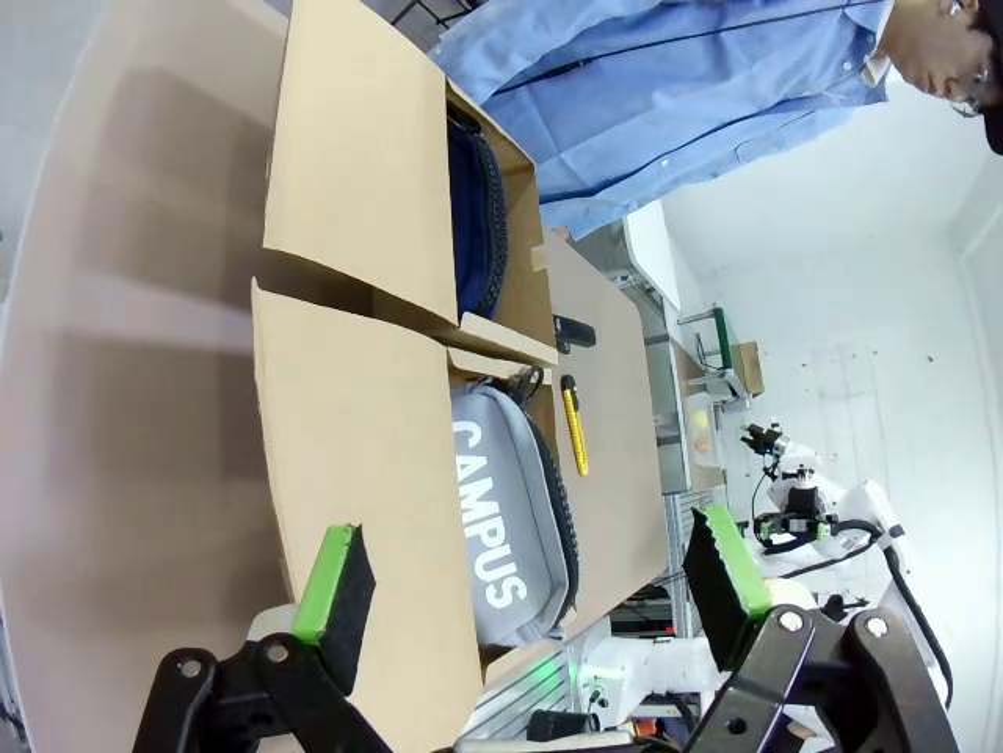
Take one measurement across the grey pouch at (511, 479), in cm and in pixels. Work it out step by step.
True size ≈ 18.5 cm
Edges: (499, 389), (533, 640)
Size in pixels = √((533 − 499)² + (640 − 389)²) = 253 px
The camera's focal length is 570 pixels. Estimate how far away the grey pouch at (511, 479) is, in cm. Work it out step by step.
Distance from the camera = focal length × true size / size in pixels = 570 × 18.5 / 253 = 41.7 cm
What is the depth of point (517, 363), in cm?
48.6
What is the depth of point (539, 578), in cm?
40.0
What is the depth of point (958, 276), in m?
2.471
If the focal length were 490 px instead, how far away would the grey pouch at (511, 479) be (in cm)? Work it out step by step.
Distance from the camera = focal length × true size / size in pixels = 490 × 18.5 / 253 = 35.8 cm
